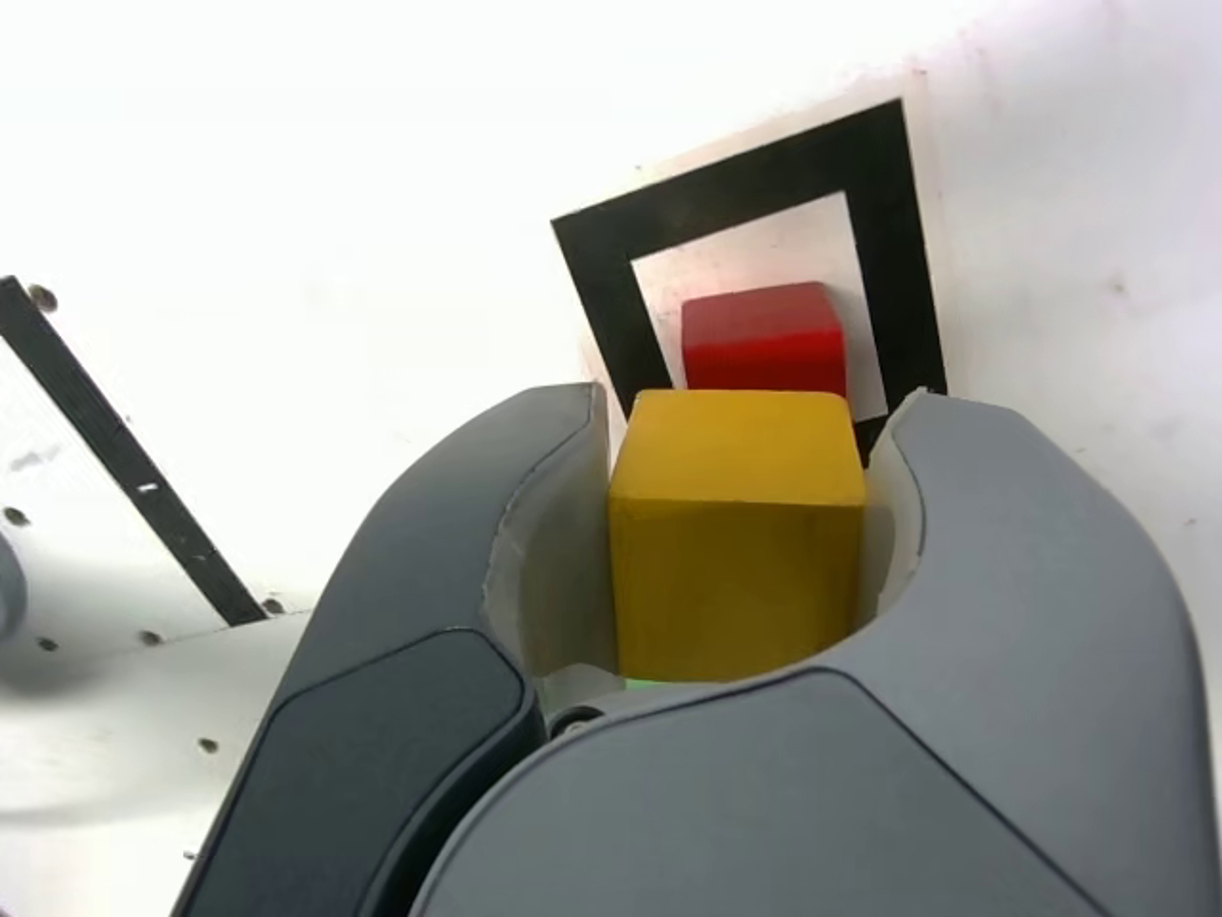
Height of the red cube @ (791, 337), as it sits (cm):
4
